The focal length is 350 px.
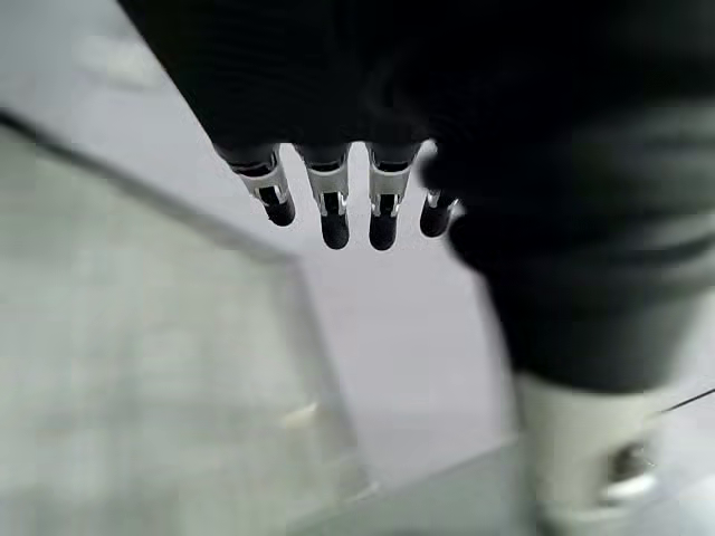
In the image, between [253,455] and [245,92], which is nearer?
[245,92]

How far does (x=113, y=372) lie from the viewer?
675 millimetres

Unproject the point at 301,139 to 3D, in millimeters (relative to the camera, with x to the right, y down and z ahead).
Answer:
(-12, -29, 67)

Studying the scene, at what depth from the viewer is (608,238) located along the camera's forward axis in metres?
0.061

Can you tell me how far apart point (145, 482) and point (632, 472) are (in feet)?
2.442

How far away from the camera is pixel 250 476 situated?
821 mm

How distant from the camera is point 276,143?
0.232ft

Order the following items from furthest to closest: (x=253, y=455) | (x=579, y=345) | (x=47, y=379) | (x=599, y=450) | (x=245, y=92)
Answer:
1. (x=253, y=455)
2. (x=47, y=379)
3. (x=599, y=450)
4. (x=579, y=345)
5. (x=245, y=92)

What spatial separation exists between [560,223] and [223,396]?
0.943 m

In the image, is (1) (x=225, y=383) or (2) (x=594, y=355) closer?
(2) (x=594, y=355)

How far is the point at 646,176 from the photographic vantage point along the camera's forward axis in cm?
7.2

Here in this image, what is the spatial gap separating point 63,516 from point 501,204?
73.1cm

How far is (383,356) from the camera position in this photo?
0.976 meters

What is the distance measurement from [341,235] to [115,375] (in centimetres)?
70.3

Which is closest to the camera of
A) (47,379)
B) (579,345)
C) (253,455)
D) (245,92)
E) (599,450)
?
(245,92)

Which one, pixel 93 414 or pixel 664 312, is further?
pixel 93 414

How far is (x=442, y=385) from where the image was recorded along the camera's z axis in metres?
0.878

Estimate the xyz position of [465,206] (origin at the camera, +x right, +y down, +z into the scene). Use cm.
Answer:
(2.1, -1.7, 7.5)

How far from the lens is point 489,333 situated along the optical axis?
0.863 metres

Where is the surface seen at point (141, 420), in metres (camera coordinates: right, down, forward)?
(-0.431, 0.255, 0.675)

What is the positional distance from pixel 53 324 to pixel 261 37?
80.1 centimetres

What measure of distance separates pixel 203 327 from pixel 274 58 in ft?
3.224

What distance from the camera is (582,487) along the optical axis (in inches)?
6.98
